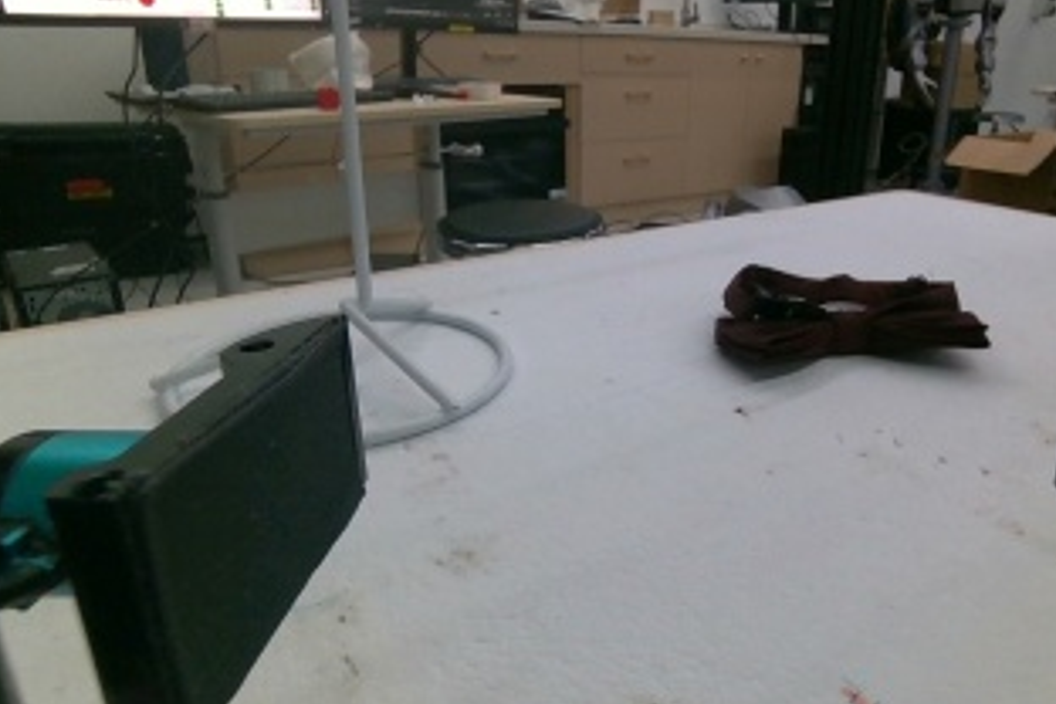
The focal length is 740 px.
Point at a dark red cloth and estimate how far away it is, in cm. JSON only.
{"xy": [797, 316], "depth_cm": 34.3}
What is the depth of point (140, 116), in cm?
251.0
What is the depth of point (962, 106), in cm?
352.9
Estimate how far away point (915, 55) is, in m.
3.488
